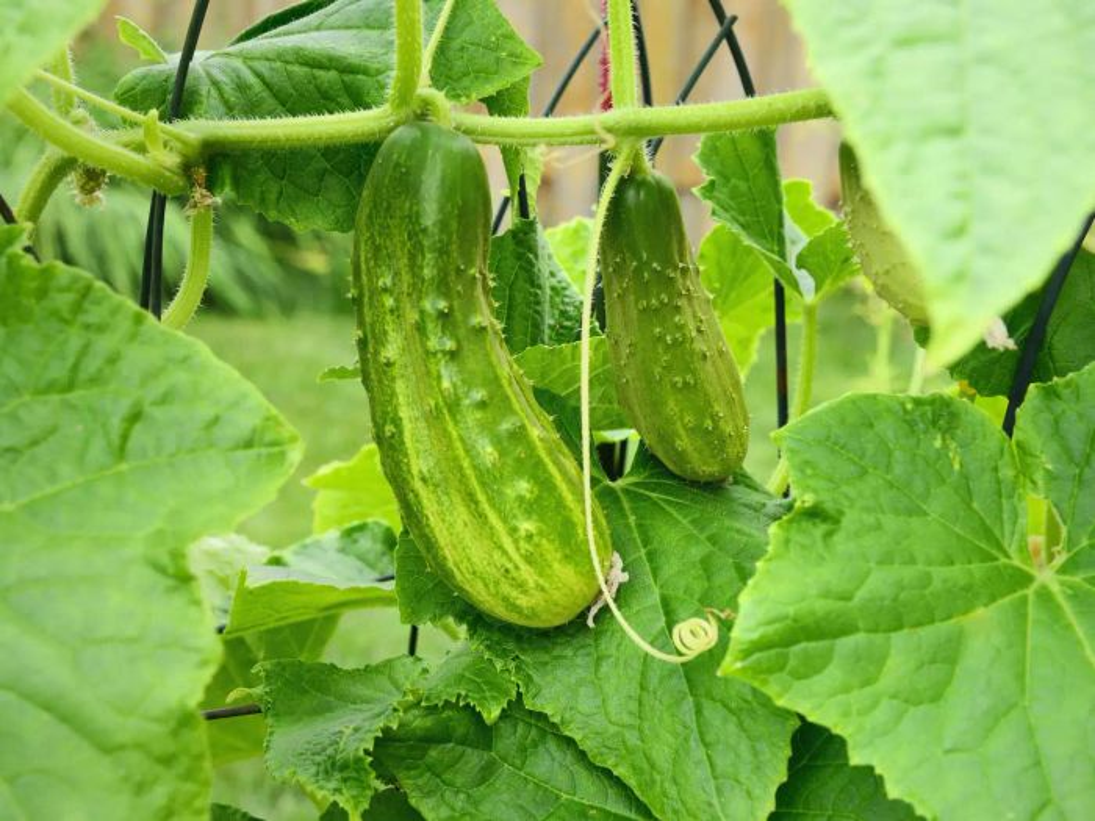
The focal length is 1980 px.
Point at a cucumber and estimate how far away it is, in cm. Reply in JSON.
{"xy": [462, 390], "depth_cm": 47.7}
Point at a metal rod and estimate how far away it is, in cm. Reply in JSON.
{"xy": [552, 107], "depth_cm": 62.8}
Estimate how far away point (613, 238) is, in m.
0.521
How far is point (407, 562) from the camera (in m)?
0.523
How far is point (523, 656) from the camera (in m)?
0.497
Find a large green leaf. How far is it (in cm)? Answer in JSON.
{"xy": [498, 768], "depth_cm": 51.0}
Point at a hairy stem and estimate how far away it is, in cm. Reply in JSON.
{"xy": [515, 127], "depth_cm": 49.9}
